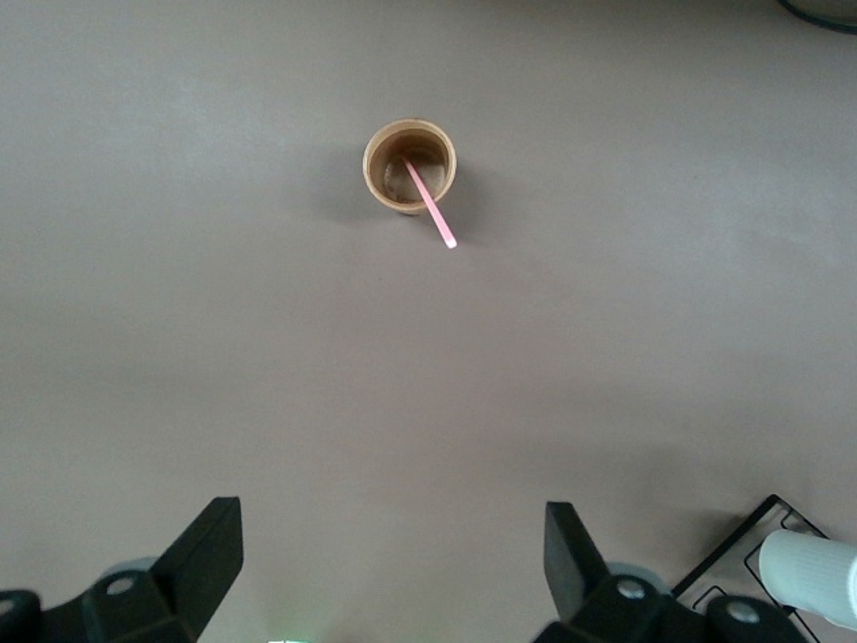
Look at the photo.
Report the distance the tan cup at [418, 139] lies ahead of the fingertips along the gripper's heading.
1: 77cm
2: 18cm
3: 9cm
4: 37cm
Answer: 4: 37cm
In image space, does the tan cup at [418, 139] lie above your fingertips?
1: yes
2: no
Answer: 1: yes
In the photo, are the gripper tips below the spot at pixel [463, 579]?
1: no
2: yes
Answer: 1: no
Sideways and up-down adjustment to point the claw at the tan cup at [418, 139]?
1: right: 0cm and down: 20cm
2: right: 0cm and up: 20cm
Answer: 2: right: 0cm and up: 20cm
